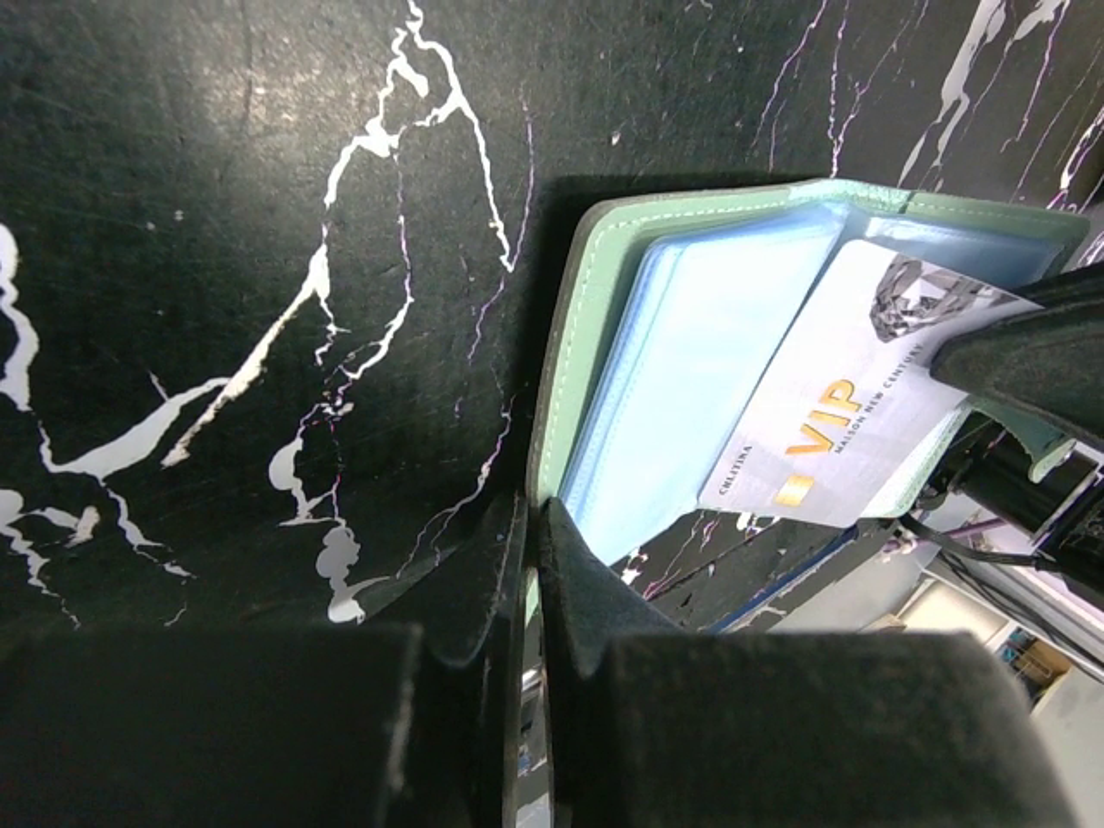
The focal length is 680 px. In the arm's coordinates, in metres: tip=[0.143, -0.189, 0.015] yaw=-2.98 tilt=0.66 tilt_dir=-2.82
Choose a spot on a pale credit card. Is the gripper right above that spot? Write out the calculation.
Pale credit card: at (846, 404)
Going straight down, the gripper lands at: (522, 495)
Error right in the image ≈ 0.089 m
Error up in the image ≈ -0.005 m, after correcting for the viewing angle (in raw pixels, the point is above the landing spot)
Image right, in the arm's axes = (cos(yaw), sin(yaw)) = (cos(-2.98), sin(-2.98)) = (-0.987, -0.161)
Image up, in the arm's axes = (-sin(yaw), cos(yaw)) = (0.161, -0.987)
Move = error right × image right + error up × image up = 0.089 × (-0.987, -0.161) + (-0.005) × (0.161, -0.987) = (-0.089, -0.009) m
Goal = tip + move = (0.143, -0.189) + (-0.089, -0.009) = (0.054, -0.198) m
Length of the move = √((-0.089)² + (-0.009)²) = 0.089 m
Lined up (within 0.02 m)? 0.089 ≥ 0.02, so no
